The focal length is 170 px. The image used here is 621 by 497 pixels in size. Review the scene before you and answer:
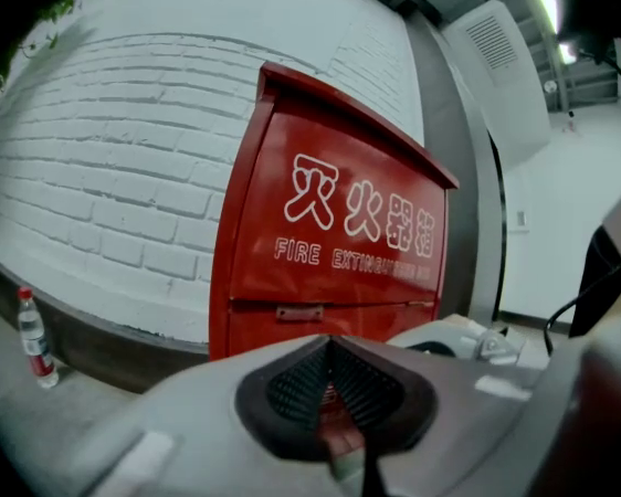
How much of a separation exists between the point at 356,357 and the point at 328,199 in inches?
5.22

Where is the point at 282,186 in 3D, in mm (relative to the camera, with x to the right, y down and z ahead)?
(-25, -55, 142)

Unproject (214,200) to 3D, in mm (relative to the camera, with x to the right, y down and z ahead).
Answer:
(-205, -103, 328)

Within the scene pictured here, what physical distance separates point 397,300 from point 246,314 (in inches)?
7.09

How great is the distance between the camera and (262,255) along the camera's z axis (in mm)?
135

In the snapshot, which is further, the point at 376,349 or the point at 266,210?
the point at 266,210

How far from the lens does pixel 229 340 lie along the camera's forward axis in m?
0.128

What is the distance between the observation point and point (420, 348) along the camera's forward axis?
13.0cm

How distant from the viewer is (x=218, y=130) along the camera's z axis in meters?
0.322

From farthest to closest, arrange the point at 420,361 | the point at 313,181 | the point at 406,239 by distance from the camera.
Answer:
the point at 406,239, the point at 313,181, the point at 420,361

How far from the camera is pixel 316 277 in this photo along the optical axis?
151 millimetres

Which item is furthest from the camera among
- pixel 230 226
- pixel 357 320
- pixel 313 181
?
pixel 357 320

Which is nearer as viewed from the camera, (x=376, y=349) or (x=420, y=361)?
(x=420, y=361)

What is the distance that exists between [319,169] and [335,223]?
56mm

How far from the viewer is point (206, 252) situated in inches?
12.75

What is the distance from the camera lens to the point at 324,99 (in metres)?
0.152

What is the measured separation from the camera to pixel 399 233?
0.192 m

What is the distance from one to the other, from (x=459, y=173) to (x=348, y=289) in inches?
22.29

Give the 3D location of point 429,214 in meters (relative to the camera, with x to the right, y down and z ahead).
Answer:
(0.183, -0.054, 0.222)

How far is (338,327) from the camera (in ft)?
0.539

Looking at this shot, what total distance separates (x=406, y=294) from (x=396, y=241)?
77mm

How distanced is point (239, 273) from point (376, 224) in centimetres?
14.7

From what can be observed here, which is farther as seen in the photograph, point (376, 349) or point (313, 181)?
point (313, 181)
